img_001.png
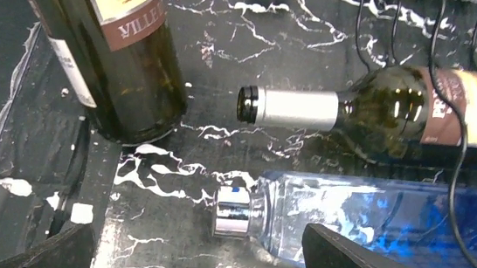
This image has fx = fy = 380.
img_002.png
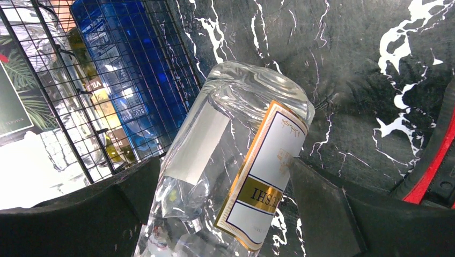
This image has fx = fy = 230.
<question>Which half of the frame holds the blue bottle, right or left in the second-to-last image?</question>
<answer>right</answer>
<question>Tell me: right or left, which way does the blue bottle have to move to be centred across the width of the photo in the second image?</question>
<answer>right</answer>
